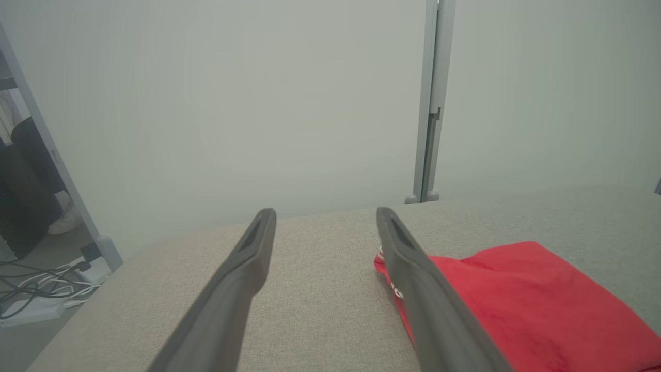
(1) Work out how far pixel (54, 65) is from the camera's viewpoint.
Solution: 525 mm.
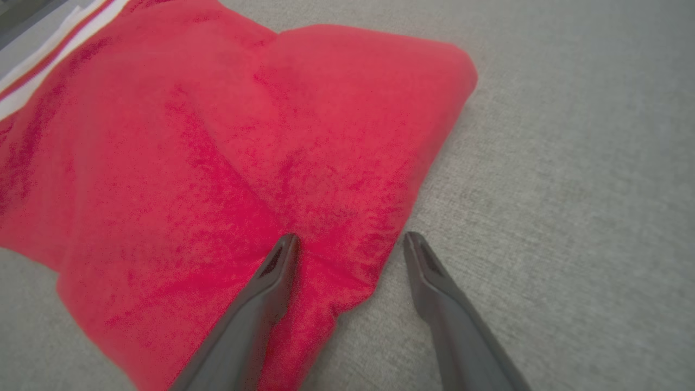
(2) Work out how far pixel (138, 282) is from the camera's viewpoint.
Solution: 107 mm.
